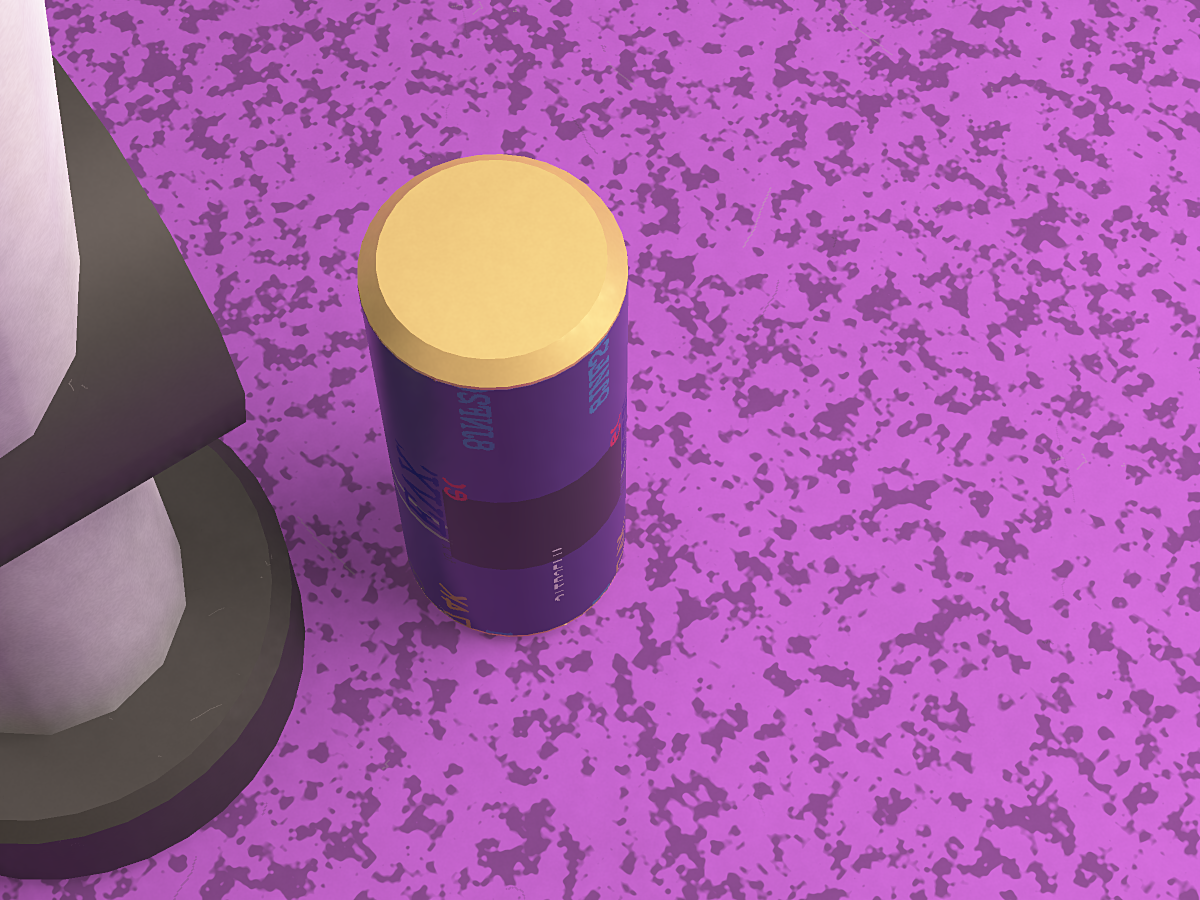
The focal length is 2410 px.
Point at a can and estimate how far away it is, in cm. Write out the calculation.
Pixel: (502, 386)
Edge pixels: (378, 395), (626, 395)
Apparent size = 626 - 378 = 248 px
Actual size: about 5.1 cm
Depth = focal length * actual size / apparent size = 2410 * 5.1 / 248 = 49.6 cm
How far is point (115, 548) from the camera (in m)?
0.483
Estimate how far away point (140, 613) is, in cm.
51.1
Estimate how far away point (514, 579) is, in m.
0.542
